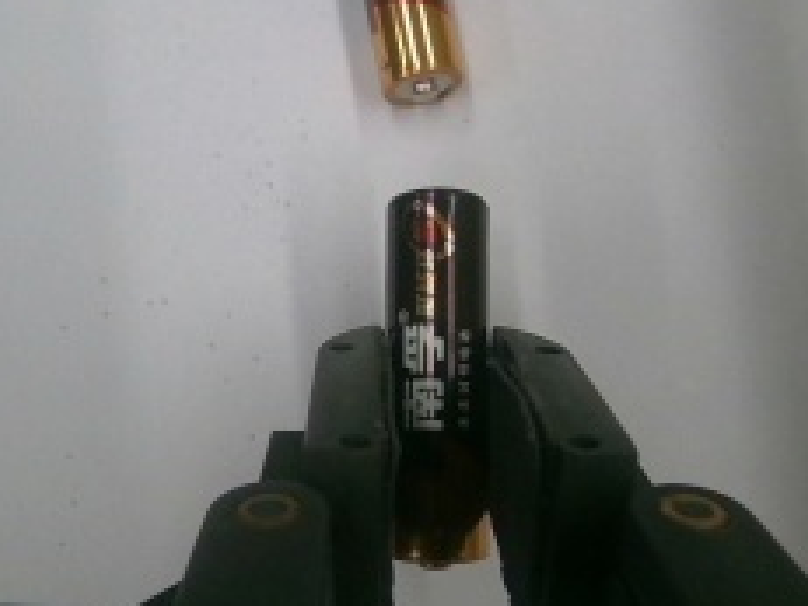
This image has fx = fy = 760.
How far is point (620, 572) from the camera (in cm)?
7.3
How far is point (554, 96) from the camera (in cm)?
13.8
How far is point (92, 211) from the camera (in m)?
0.135
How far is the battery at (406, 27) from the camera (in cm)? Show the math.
True size ≈ 1.3 cm
Endpoints: (373, 33), (453, 19)
Size in pixels = √((453 - 373)² + (33 - 19)²) = 81 px
Depth = focal length × true size / size in pixels = 760 × 1.3 / 81 = 12.2 cm
